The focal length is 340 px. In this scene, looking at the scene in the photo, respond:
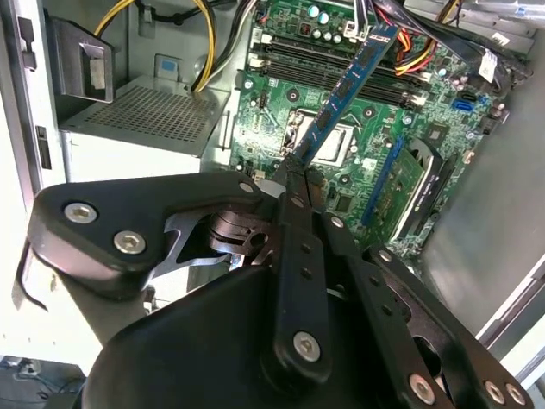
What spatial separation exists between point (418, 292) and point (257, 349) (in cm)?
6.3

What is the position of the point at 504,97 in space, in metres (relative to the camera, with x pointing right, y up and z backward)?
(0.215, 0.100, -0.315)

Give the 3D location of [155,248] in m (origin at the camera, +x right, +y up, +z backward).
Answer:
(-0.025, -0.009, -0.074)

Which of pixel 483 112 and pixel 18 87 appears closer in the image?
pixel 18 87

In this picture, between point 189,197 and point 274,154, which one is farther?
point 274,154

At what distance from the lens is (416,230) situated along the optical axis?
0.39 m

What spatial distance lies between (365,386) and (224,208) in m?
0.06

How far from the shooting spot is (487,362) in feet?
0.29

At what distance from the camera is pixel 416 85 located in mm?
298

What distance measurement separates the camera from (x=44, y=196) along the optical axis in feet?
0.23

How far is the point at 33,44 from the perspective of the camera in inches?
6.37

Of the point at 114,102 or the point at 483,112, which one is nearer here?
the point at 114,102

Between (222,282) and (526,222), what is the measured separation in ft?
0.96

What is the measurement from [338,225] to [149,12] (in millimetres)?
271

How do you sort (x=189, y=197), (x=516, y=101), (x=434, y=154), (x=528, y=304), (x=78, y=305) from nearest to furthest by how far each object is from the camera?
(x=78, y=305) → (x=189, y=197) → (x=528, y=304) → (x=434, y=154) → (x=516, y=101)

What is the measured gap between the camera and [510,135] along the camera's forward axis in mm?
305

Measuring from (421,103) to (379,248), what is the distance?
0.23 metres

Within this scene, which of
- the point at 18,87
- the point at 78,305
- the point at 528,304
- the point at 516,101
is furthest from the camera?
the point at 516,101

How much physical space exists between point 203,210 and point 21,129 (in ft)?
0.48

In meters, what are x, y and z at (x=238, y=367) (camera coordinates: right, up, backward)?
(-0.006, -0.029, -0.061)

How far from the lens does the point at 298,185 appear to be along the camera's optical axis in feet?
0.47

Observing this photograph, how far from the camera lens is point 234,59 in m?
0.31

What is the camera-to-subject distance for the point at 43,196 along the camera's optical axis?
0.07m
